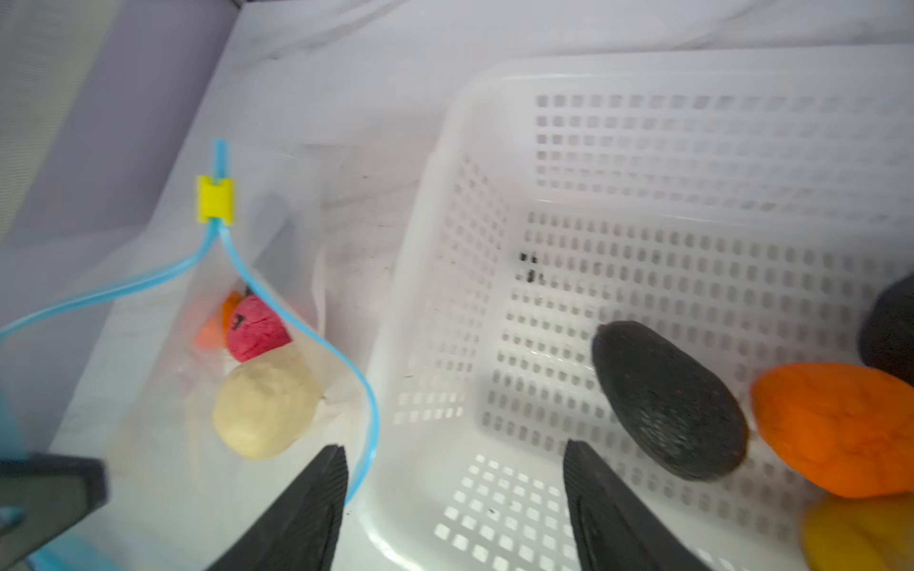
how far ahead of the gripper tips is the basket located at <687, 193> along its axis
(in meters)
It's 0.163 m.
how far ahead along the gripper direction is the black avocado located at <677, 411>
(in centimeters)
Estimated 6.0 cm.
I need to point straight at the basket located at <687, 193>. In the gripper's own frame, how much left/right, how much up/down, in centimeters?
Move the gripper 16.9 cm right and 3.4 cm up.
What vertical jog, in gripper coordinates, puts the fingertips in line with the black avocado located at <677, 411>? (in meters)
You'd move 0.050 m down.
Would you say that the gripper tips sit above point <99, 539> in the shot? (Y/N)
Y.
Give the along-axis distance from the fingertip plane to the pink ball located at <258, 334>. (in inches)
Still 6.3 in.
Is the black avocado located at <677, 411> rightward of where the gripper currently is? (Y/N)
Y
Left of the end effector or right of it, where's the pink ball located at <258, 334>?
For the pink ball located at <258, 334>, it's left.
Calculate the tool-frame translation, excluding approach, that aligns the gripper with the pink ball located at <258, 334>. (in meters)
Move 0.158 m left and 0.074 m down.
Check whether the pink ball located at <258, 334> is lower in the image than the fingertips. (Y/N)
N.
